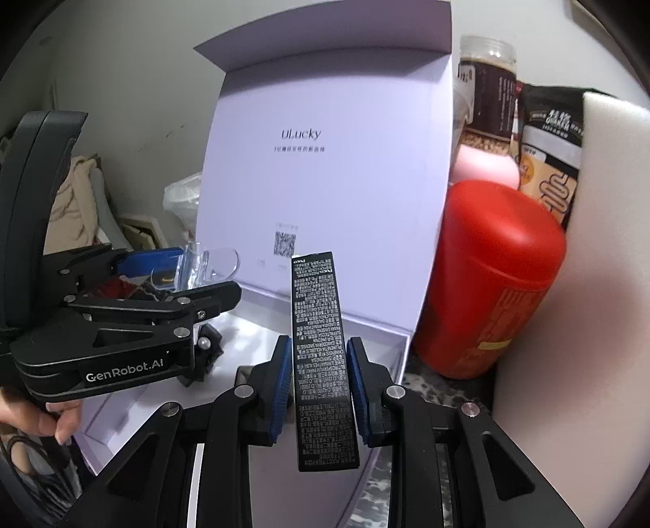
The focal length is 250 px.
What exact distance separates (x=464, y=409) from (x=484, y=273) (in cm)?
9.1

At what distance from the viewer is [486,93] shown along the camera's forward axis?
136mm

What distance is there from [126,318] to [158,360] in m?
0.03

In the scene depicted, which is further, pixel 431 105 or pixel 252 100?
pixel 252 100

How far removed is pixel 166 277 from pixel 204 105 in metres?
0.42

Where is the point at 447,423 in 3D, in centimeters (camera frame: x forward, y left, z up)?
(6.2, -4.0, -4.6)

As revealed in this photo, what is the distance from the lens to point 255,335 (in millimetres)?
245

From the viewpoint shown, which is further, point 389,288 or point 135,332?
point 389,288

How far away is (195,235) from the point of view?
9.39 inches

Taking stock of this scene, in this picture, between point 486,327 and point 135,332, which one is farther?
point 486,327

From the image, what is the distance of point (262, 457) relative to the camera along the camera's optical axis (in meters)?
0.16

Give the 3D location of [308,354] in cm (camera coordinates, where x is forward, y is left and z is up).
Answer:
(11.2, 0.6, -3.6)

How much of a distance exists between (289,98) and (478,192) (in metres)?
0.17

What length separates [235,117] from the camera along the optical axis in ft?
0.64

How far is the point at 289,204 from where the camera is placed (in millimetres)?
188

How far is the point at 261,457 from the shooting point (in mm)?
156

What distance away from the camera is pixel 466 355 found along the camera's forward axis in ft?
0.54

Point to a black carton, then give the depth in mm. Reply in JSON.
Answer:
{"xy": [323, 358], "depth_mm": 110}
